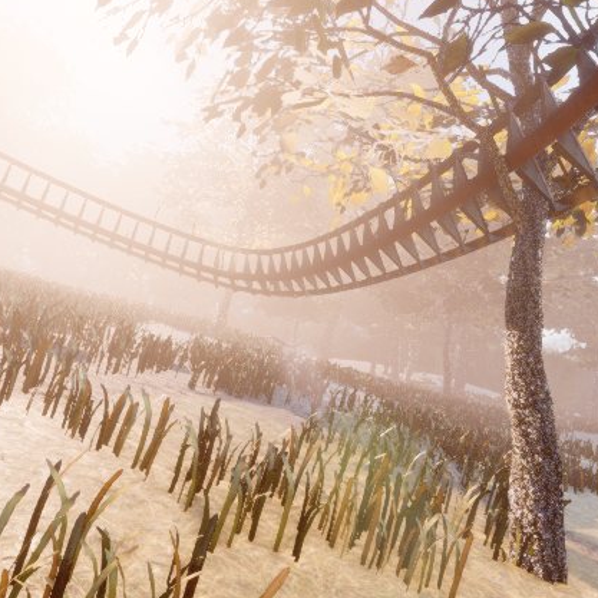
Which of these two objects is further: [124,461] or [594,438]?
[594,438]

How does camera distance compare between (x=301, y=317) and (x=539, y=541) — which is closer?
(x=539, y=541)

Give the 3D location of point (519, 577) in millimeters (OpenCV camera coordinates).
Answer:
(3310, 4235, 7277)

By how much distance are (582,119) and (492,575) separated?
7.48 m

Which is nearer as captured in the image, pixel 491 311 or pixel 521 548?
pixel 521 548

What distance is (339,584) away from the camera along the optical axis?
16.9ft

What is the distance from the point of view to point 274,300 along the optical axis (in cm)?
5316

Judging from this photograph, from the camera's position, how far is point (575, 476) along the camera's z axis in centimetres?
1708

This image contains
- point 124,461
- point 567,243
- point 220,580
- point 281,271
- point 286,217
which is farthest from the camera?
point 286,217

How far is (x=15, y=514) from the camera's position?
4.25 m

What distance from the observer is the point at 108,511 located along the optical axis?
16.2 ft

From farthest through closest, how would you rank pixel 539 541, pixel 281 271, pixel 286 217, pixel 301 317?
pixel 301 317 > pixel 286 217 > pixel 281 271 > pixel 539 541

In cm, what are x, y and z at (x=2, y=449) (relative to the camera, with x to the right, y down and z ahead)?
(-375, 190, 544)

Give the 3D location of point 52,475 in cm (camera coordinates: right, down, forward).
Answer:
(-187, 133, 329)

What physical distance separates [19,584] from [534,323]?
331 inches

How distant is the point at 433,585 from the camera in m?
5.96

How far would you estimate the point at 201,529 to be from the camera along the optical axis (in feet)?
14.1

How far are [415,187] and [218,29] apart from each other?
6690mm

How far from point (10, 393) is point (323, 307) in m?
48.4

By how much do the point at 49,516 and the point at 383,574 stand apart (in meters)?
4.01

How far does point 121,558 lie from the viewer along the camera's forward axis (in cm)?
291

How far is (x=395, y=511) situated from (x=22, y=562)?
415 cm

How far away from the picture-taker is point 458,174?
10.7m
